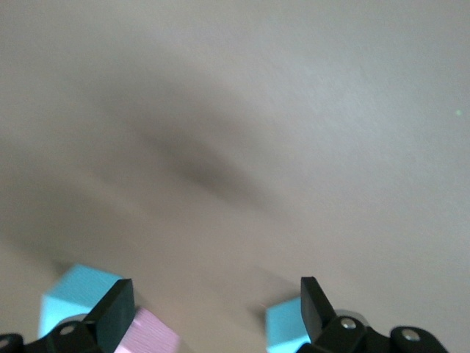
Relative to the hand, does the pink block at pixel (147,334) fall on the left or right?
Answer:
Left, no doubt.
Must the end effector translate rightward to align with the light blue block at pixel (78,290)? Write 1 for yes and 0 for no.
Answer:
0
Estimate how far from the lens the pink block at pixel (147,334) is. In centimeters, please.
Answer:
About 32.0 cm.
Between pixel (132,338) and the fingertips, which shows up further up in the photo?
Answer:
In the photo, the fingertips appear further up.
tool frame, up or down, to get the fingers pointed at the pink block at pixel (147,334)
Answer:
Move the gripper down.
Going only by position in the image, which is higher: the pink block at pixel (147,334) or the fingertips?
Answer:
In the image, the fingertips appear higher than the pink block at pixel (147,334).
